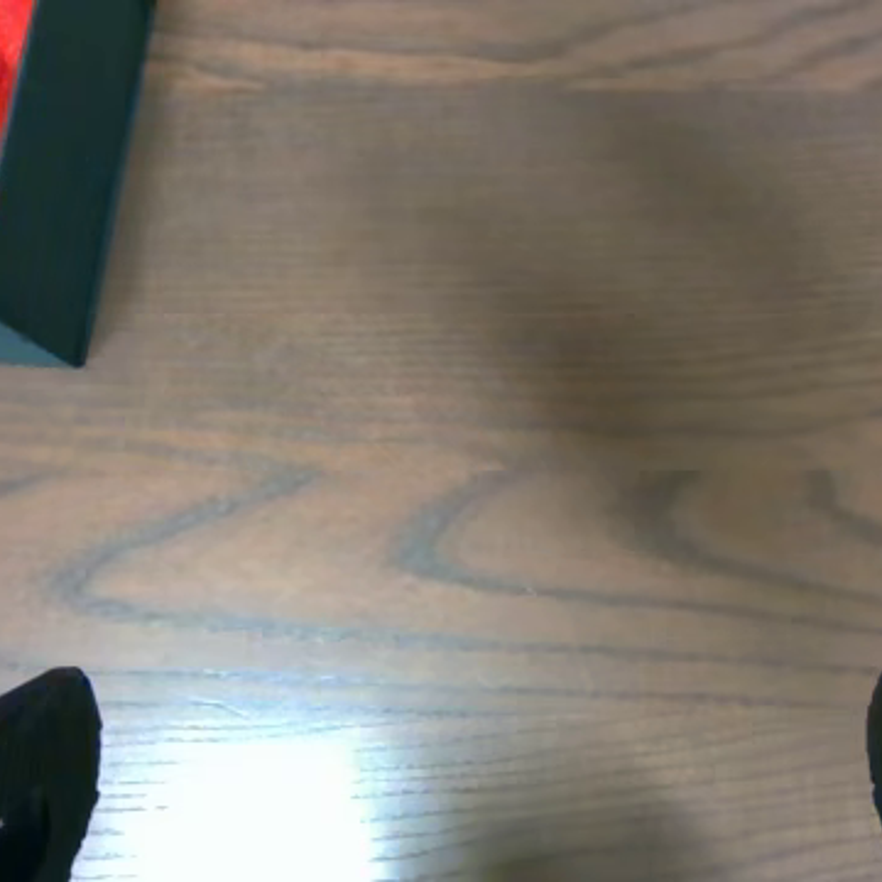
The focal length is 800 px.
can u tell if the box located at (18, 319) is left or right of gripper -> left
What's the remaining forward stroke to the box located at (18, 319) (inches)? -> That'd be 8.0 in.
